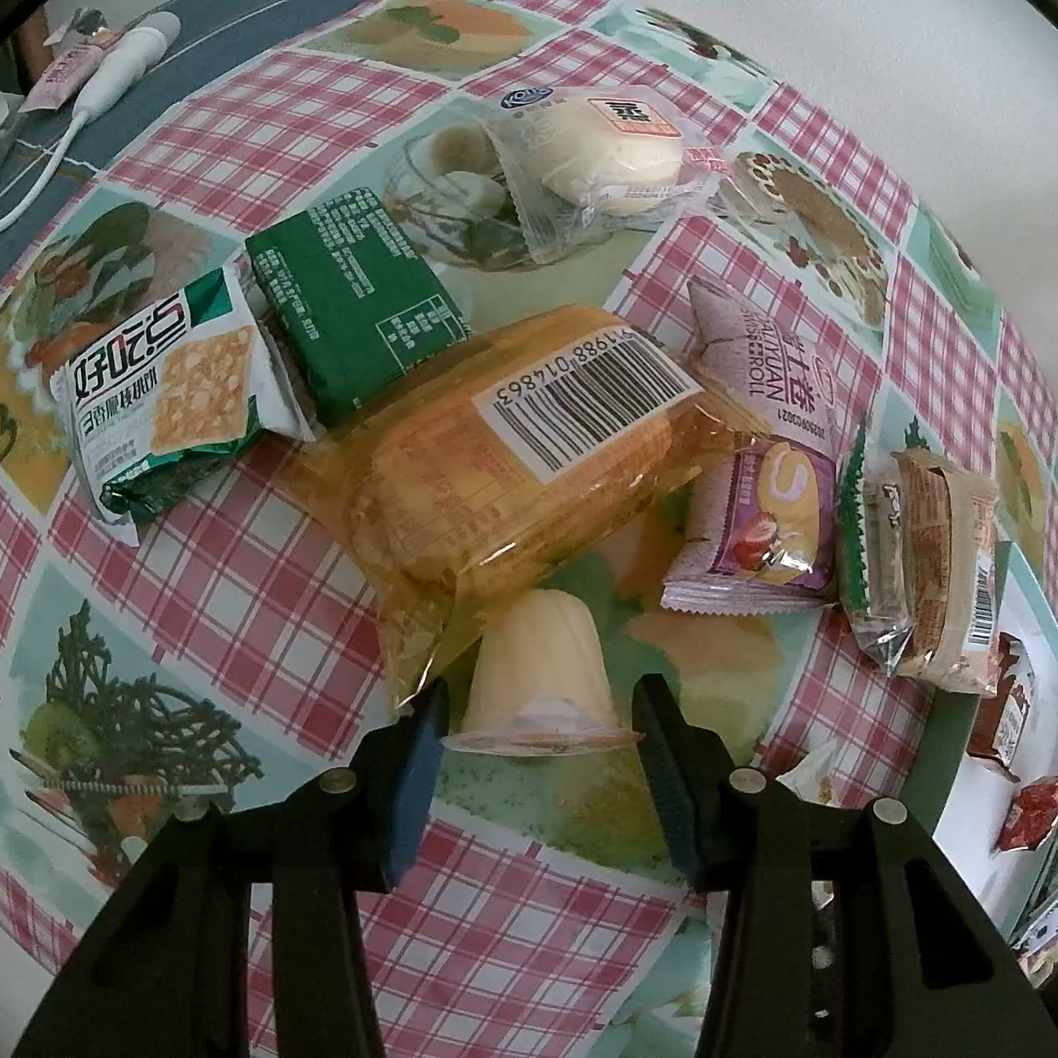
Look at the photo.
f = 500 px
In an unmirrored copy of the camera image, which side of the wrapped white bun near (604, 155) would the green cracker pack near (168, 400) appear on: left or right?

left

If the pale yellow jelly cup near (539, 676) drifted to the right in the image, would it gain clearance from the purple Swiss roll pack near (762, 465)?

no

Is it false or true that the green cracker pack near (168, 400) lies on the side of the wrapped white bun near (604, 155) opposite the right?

true

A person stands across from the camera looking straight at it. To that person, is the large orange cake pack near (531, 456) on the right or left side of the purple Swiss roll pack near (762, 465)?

right

